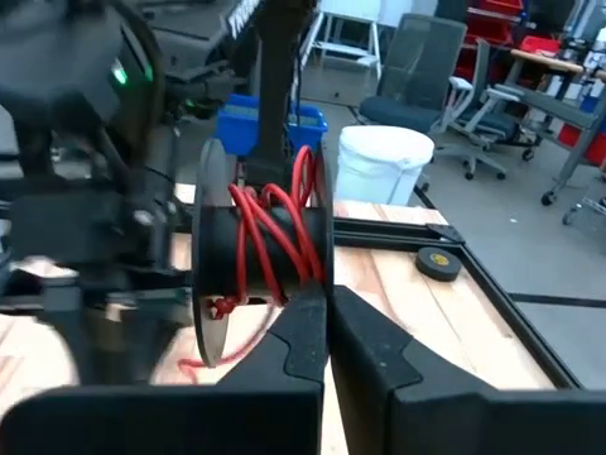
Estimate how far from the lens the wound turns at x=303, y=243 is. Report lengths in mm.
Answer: 120 millimetres from the camera.
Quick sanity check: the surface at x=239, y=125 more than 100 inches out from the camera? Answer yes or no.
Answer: No
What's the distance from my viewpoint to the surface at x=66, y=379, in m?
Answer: Maybe 0.414 metres.
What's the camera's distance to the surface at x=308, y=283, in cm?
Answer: I'd say 10.4 centimetres.
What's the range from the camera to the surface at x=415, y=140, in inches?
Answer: About 75.8 inches.
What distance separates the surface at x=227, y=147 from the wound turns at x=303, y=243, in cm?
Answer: Close to 202.2 centimetres.
